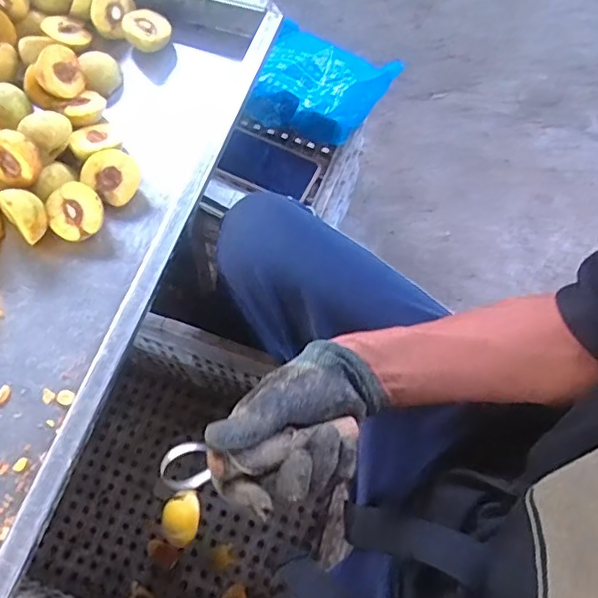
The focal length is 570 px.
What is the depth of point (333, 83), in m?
0.785
